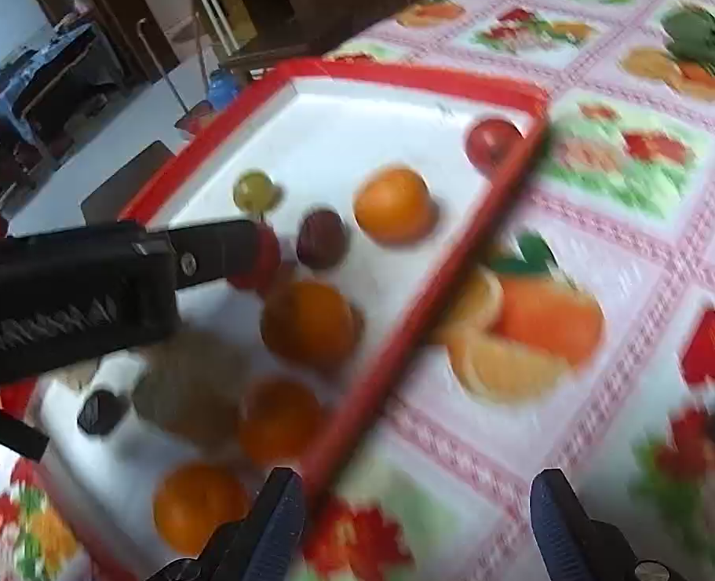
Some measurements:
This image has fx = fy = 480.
Operator: What's the camera's distance to the spot at (586, 213)? Answer in centimetres. A rough figure will do. Digits only.
Robot: 20
Operator: What depth would a depth sensor at the camera report for the spot at (585, 264)? Answer in centimetres. A rough figure will do. Digits only.
Robot: 19
Operator: The spot at (322, 29) or the spot at (421, 433): which one is nearer the camera?
Robot: spot at (421, 433)
Operator: So how far is the spot at (424, 102) from the spot at (682, 218)? Answer in centimetres. A rough figure will do. Digits only.
Robot: 17
Operator: If you measured straight from the spot at (377, 473) to the spot at (421, 433) with a ruler, what would you get? Answer in centimetres. A rough figure will do. Digits only.
Robot: 2
Operator: From this vantage point, how far off is the spot at (424, 102)? Answer in centimetres. A rough figure will do. Digits only.
Robot: 28
